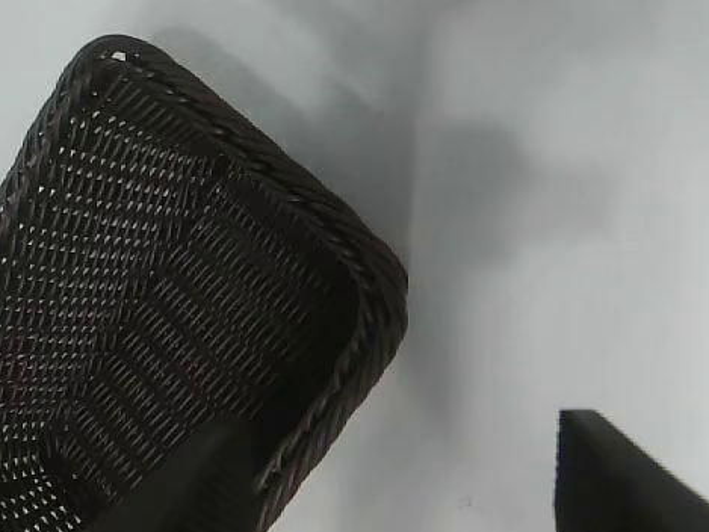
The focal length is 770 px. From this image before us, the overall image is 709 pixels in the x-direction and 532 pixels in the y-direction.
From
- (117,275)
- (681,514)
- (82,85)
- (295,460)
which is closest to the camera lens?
(681,514)

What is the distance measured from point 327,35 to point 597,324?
203 millimetres

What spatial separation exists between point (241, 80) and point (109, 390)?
0.602 ft

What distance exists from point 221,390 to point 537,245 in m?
0.18

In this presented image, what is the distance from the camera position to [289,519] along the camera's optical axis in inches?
15.49

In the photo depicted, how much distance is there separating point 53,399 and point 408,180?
22.0 cm

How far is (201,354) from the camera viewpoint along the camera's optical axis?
1.371ft

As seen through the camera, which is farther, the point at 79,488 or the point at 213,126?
the point at 79,488

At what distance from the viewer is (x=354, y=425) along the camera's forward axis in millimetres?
380

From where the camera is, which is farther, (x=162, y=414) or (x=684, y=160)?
(x=162, y=414)

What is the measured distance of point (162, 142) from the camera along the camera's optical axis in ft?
1.27

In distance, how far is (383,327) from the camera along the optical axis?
11.43 inches

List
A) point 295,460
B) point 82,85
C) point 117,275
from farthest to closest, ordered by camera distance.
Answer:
point 117,275 > point 82,85 > point 295,460

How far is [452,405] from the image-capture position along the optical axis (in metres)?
0.36

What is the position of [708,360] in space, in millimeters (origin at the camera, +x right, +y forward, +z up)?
(143, 308, -38)

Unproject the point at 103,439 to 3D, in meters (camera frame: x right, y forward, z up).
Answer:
(-0.135, 0.427, -0.094)

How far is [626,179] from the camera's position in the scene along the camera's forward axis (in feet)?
1.08

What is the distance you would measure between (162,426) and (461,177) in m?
0.21

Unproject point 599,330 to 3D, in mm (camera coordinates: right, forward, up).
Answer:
(105, 329, -28)

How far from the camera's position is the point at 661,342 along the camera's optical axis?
0.32m

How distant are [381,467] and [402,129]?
166 mm

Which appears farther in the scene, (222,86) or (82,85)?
(222,86)

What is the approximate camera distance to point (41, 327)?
391mm
